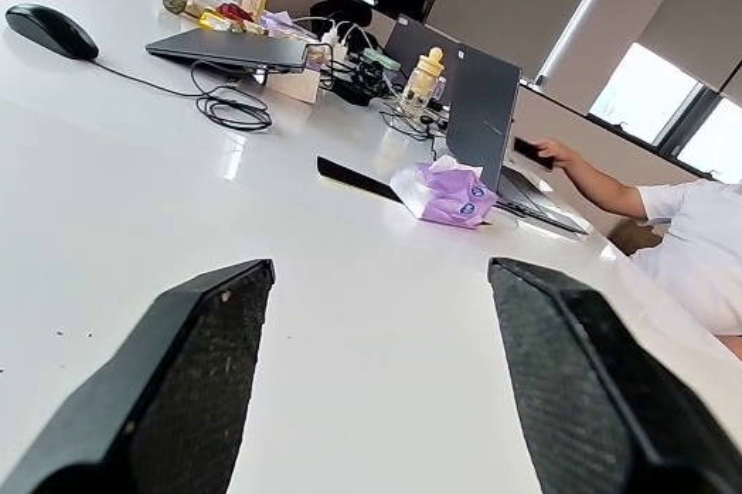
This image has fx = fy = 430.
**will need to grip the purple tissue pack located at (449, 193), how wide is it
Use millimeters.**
About 94 millimeters.

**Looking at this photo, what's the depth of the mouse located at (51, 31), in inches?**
About 20 inches.

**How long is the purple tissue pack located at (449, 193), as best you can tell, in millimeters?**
About 151 millimeters.

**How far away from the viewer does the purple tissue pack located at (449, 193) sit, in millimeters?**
About 580 millimeters.

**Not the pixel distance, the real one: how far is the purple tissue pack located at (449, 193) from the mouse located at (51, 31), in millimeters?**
About 523 millimeters.

